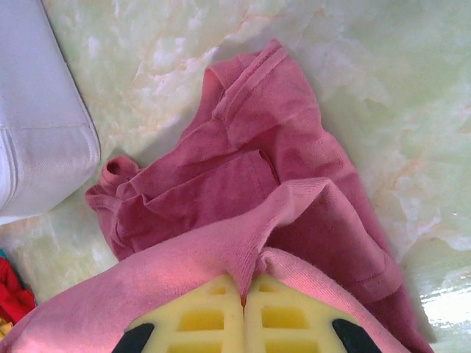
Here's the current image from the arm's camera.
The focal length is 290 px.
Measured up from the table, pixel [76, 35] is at 0 inches.
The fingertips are 5 inches off the table.
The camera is 8 inches above the table.
